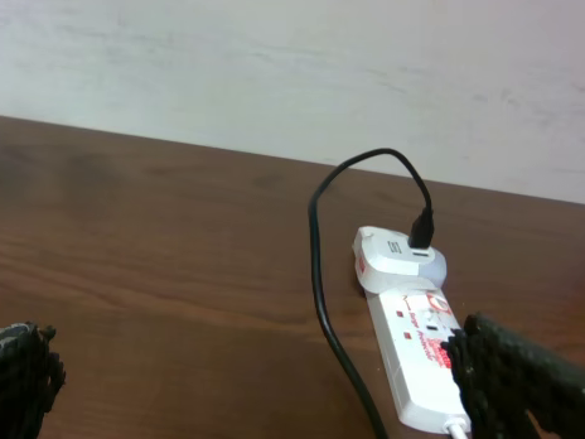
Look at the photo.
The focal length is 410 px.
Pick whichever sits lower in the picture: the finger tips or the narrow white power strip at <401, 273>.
the finger tips
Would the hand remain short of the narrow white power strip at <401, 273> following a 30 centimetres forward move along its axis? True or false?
false
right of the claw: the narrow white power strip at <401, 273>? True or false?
true
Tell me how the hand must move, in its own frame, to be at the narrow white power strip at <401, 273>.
13.2 centimetres to the right, then 11.9 centimetres down, then 21.9 centimetres forward
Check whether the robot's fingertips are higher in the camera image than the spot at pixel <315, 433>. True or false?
true
